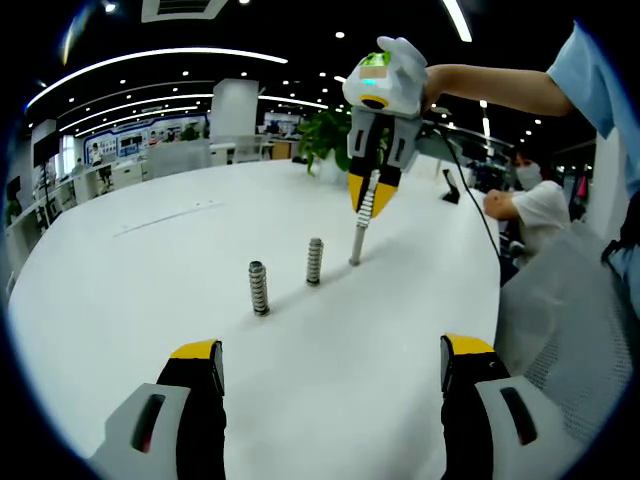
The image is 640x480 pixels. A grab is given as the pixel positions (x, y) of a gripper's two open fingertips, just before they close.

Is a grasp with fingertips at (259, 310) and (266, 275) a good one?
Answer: Yes

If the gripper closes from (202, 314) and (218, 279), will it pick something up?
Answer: No

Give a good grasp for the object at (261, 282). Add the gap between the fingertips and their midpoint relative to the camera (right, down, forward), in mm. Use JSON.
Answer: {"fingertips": [[248, 307], [269, 277]], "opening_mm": 45, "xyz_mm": [-65, 46, 189]}

